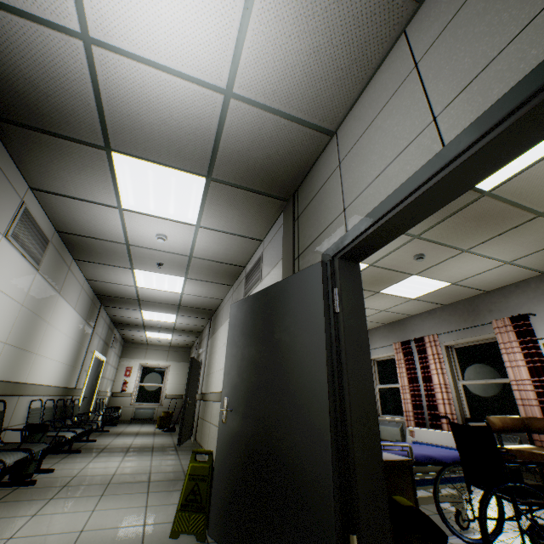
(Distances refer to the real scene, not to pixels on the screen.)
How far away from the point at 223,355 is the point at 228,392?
3048mm

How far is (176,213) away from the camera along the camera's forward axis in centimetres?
365

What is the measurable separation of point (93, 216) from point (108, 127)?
169 cm

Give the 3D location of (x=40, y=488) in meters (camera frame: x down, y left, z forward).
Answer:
(2.66, 2.85, 3.35)

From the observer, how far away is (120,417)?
11.5 metres

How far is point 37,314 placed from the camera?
4082 mm

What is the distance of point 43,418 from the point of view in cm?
475

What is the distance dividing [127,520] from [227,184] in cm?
351

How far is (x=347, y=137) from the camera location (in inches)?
89.9

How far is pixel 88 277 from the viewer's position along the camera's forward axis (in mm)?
5742

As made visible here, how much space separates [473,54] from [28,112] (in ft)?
10.9

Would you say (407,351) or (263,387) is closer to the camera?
(263,387)

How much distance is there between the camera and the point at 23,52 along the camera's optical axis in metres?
1.97

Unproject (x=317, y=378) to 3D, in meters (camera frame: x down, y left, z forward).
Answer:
(0.71, -0.30, 1.80)

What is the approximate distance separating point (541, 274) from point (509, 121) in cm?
558

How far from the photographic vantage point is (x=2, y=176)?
2.80 meters

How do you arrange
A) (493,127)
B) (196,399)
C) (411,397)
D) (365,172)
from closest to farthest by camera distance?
(493,127), (365,172), (411,397), (196,399)

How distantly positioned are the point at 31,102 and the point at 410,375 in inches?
328

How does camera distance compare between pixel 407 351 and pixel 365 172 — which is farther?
pixel 407 351

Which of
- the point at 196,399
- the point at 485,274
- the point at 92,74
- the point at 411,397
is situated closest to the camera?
the point at 92,74

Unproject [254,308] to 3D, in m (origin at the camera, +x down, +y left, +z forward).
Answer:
(0.36, 0.17, 2.70)

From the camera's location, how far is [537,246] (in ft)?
13.4
